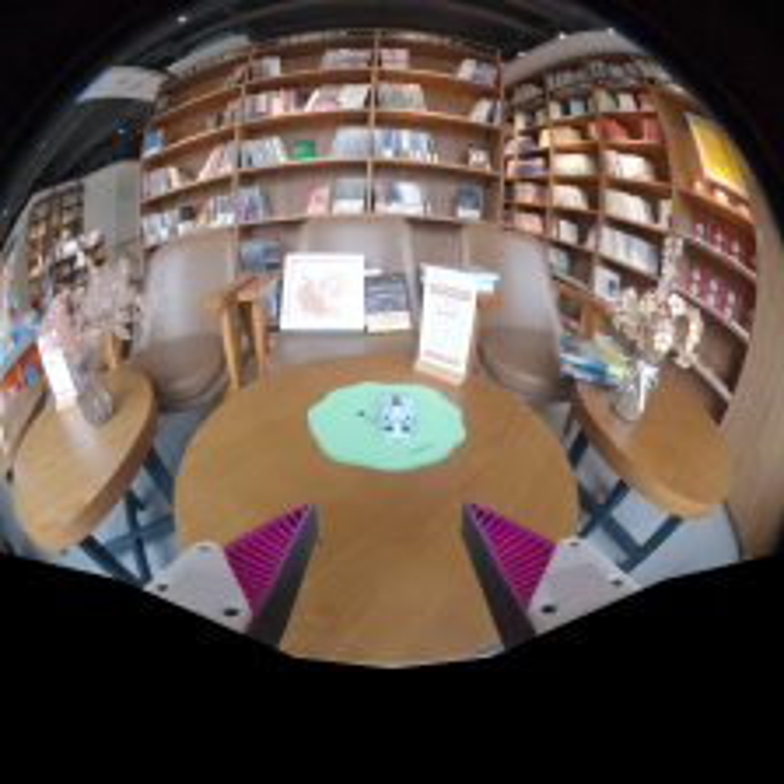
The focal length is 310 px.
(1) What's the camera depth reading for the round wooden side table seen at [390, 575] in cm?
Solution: 28.3 cm
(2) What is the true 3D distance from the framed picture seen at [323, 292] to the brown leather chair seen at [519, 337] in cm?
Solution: 75.5 cm
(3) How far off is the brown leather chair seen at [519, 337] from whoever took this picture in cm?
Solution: 110.4 cm
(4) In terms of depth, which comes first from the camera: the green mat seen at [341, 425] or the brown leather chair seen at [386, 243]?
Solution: the green mat
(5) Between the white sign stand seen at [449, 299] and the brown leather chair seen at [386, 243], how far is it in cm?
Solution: 68.2 cm
